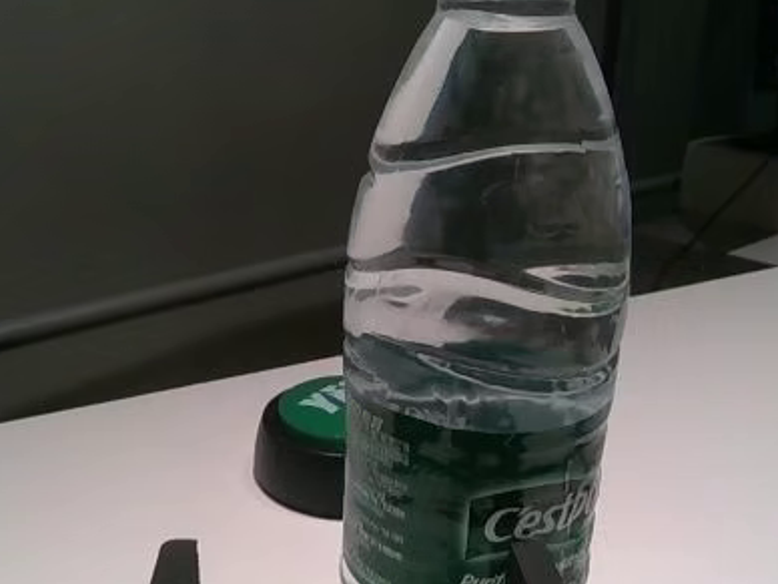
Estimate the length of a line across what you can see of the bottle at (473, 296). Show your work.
True span ≈ 6.4 cm
Edges: (346, 287), (626, 307)
Span in the image = √((626 − 346)² + (307 − 287)²) = 281 px
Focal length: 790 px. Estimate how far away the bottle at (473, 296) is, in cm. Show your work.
Distance from the camera = focal length × true span ÷ span in the image = 790 × 6.4 ÷ 281 = 18.0 cm
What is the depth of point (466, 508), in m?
0.179
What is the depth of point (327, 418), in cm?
35.6
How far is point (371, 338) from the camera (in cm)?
17.9
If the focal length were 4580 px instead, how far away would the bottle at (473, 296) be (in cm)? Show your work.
Distance from the camera = focal length × true span ÷ span in the image = 4580 × 6.4 ÷ 281 = 104.3 cm
